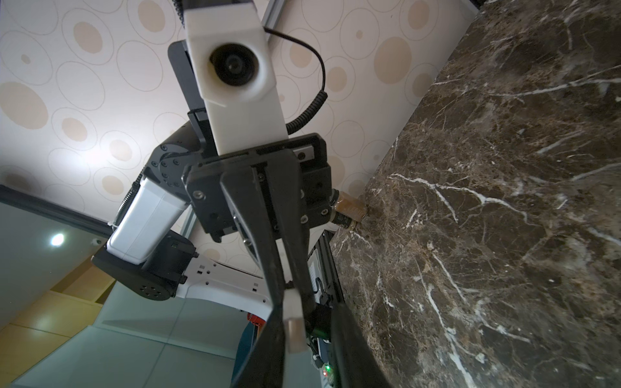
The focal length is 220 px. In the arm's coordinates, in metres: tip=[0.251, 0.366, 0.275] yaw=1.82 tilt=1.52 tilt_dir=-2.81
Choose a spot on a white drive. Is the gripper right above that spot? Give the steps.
White drive: pixel (295, 322)
Going straight down, the gripper lands at: (311, 316)
Error right in the picture ≈ 0.003 m
Error up in the picture ≈ -0.006 m
Picture right, in the arm's axes = (cos(yaw), sin(yaw)) = (cos(1.82), sin(1.82)) = (-0.247, 0.969)
Picture up, in the arm's axes = (-sin(yaw), cos(yaw)) = (-0.969, -0.247)
Move = error right · picture right + error up · picture up = 0.003 · (-0.247, 0.969) + (-0.006) · (-0.969, -0.247) = (0.005, 0.004) m
Goal = tip + move = (0.251, 0.366) + (0.005, 0.004) = (0.256, 0.370) m
Length of the move = √(0.005² + 0.004²) = 0.006 m
Lined up (within 0.02 m)? 0.006 < 0.02, so yes
